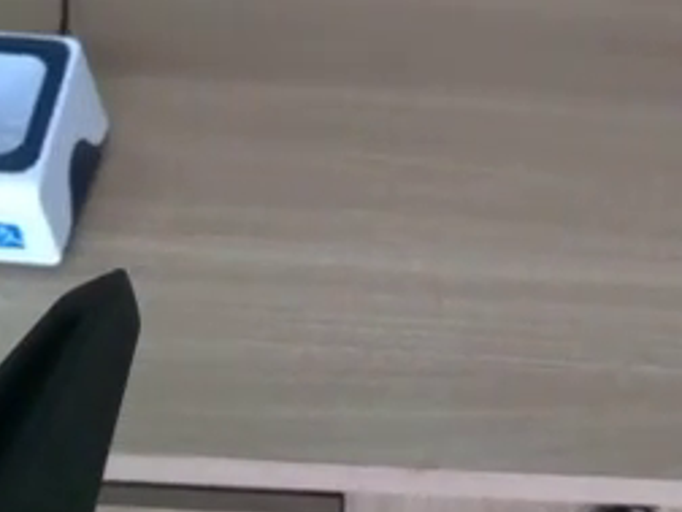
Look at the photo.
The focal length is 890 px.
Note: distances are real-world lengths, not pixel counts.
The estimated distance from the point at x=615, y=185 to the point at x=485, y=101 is 4.1 in.
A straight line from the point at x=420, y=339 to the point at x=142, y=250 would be 6.4 in long.
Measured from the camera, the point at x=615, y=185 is 21.2 in away.
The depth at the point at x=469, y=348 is 18.1 in.
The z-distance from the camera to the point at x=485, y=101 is 23.1 in.
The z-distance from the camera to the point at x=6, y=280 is 19.2 in.
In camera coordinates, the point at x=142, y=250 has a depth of 19.8 in.
